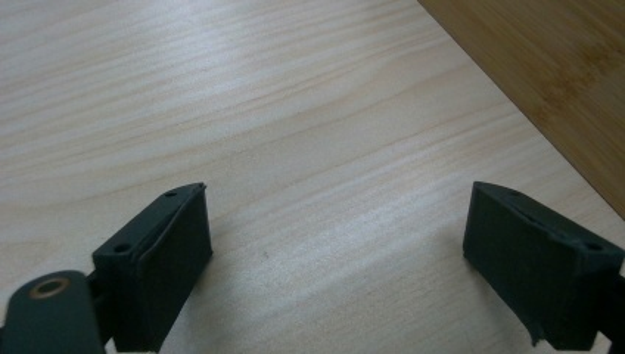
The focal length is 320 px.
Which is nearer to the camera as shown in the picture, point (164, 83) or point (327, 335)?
point (327, 335)

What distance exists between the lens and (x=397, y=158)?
12.0cm

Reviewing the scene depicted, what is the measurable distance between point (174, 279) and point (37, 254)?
0.219 ft

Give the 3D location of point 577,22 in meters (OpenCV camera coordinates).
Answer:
(0.084, -0.049, 0.101)

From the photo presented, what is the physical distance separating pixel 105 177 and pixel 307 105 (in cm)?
8.1

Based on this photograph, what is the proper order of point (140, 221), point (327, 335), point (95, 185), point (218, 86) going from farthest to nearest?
point (218, 86), point (95, 185), point (327, 335), point (140, 221)

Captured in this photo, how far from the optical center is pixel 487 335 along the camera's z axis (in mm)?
92

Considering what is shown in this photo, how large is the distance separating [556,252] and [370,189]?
0.059m

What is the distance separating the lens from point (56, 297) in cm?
5.1

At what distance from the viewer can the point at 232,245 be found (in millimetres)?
104

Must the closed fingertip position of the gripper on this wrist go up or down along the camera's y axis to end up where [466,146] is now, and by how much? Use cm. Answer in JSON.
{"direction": "up", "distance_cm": 1.9}

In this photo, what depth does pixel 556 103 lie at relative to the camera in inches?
4.56

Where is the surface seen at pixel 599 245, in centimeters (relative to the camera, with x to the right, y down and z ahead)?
(5.4, 1.3, 5.9)

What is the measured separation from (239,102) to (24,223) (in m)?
0.085

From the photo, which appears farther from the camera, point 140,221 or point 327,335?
point 327,335

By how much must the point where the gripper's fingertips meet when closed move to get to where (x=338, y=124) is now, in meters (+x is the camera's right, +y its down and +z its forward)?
(0.001, -0.028, 0.014)

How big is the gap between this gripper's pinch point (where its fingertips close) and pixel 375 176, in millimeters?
16

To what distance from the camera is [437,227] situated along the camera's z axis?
0.107m

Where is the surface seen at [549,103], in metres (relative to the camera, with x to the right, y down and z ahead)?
(0.088, -0.027, 0.119)

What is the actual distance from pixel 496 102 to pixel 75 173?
167 mm

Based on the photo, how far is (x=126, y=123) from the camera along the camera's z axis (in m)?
0.127

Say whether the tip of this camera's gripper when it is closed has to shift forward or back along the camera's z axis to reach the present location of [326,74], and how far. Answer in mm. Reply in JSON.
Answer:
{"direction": "forward", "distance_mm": 27}

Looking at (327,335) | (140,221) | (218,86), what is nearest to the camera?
(140,221)

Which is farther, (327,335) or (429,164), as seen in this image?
(429,164)

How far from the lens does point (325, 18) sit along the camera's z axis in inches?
6.27

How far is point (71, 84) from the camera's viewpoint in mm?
136

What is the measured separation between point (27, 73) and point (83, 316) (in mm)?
145
